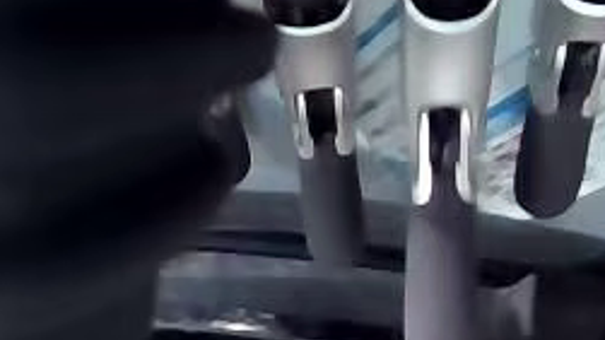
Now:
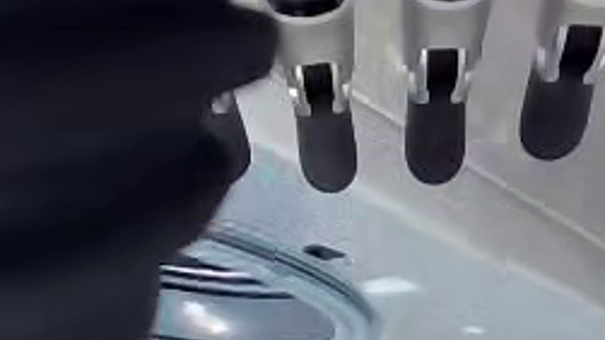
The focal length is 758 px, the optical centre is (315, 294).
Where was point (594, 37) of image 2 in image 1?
on the gripper
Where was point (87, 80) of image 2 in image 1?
on the gripper
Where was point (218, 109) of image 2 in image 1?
on the gripper
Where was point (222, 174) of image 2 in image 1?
on the gripper
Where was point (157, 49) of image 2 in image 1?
on the gripper
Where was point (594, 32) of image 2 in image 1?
on the gripper
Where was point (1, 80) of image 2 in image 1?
on the gripper
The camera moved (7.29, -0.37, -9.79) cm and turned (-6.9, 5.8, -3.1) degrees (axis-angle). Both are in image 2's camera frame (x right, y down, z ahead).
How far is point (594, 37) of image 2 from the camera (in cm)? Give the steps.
In image 1: it moves with the camera, so can't triangulate
Depth by eye ≈ 14.1 cm
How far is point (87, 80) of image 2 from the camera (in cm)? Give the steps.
In image 1: it moves with the camera, so can't triangulate
Depth by eye ≈ 5.3 cm
